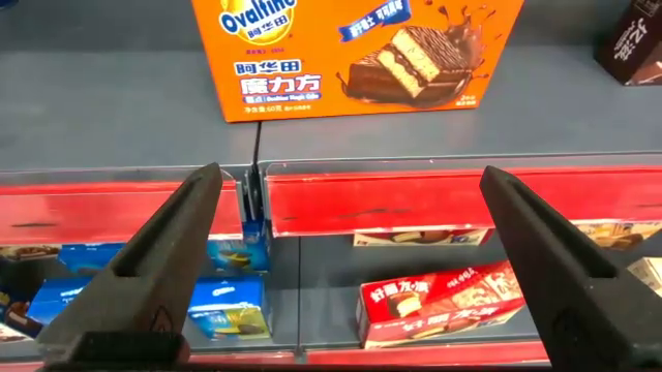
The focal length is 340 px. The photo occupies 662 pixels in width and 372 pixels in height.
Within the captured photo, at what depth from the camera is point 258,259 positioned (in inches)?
21.64

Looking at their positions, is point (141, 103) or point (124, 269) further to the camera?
point (141, 103)

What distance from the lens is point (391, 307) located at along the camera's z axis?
0.449m

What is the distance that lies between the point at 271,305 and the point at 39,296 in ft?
0.990

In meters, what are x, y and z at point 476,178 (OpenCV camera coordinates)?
(0.091, -0.005, 0.210)

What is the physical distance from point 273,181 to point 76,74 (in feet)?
0.668

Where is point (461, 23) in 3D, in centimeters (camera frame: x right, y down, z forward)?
(7.6, -9.5, 19.5)

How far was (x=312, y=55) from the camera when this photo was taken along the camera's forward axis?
0.659 ft

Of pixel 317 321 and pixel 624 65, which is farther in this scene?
pixel 317 321

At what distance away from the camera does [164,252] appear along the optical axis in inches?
3.22

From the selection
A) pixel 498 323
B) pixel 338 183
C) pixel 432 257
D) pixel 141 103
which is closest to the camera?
pixel 338 183

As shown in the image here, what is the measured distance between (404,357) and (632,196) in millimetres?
387

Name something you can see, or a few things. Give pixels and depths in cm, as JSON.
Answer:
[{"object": "red strip", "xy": [415, 196], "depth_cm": 21.3}, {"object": "orange wafer box", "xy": [352, 57], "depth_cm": 20.5}]

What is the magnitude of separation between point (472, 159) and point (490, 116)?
0.048m

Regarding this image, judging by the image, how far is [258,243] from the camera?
514 millimetres

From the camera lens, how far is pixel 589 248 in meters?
0.083

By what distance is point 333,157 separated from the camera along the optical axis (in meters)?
0.213

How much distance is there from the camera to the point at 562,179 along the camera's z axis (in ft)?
0.704
